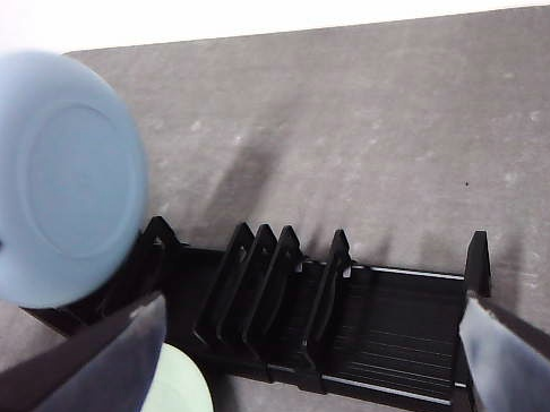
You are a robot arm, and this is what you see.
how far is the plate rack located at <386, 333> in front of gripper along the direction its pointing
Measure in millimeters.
Roughly 244 millimeters.

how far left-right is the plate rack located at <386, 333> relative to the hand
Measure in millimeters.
Right: 60 millimeters.

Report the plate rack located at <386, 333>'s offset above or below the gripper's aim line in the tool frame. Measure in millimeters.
Down: 181 millimeters.

